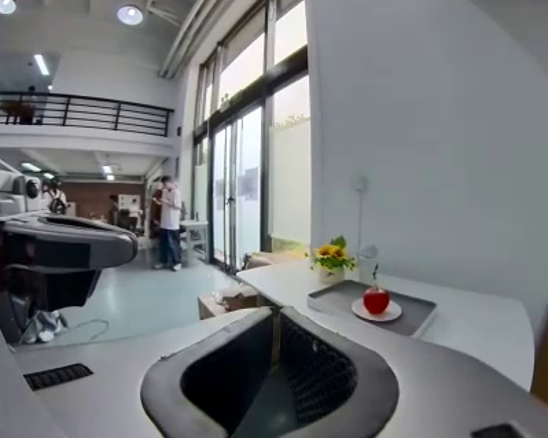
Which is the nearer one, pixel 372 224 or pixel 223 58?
pixel 372 224

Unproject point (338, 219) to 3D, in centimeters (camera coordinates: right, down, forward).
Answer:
(42.3, 0.2, 132.7)

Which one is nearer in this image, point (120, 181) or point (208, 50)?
point (208, 50)

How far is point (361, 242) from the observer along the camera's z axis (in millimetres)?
1204

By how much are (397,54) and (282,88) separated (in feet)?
5.03

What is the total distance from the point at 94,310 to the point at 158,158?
471.3cm

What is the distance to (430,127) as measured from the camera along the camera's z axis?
0.85m

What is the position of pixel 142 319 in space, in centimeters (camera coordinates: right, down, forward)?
(-128.4, 99.6, 174.0)

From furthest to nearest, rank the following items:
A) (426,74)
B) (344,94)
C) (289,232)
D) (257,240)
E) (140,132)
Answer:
(140,132) > (257,240) > (289,232) > (344,94) > (426,74)

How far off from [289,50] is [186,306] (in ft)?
10.40

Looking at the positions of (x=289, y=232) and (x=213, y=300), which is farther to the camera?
(x=289, y=232)

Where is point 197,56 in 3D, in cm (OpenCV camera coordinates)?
(-181.5, -378.1, 390.3)

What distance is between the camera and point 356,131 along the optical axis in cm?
118.5

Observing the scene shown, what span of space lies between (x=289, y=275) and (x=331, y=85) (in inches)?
51.48

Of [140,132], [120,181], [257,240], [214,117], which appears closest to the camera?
[257,240]

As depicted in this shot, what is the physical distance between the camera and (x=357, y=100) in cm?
115.4

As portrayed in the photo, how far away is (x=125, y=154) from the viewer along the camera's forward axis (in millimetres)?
4632

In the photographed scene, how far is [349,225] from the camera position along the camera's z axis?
4.159 ft

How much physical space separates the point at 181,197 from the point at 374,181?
4035 mm

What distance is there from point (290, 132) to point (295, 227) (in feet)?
3.29

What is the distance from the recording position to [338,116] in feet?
4.18

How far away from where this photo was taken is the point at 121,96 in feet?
13.07

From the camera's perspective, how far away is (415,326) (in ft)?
1.53
